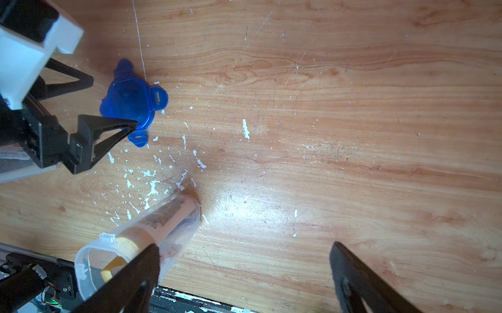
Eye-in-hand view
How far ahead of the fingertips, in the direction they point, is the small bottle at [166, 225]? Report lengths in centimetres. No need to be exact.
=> 10 centimetres
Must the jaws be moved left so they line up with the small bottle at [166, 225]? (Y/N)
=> Y
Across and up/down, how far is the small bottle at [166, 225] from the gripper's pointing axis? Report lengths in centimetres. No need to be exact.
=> 10 centimetres to the left / 9 centimetres down
